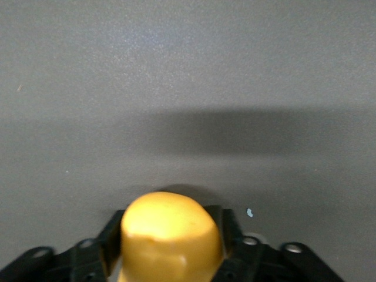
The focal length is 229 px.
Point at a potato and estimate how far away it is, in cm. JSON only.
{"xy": [170, 235], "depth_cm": 11.6}
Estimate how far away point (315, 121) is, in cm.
14.0
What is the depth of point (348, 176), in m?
0.147
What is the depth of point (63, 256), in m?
0.111
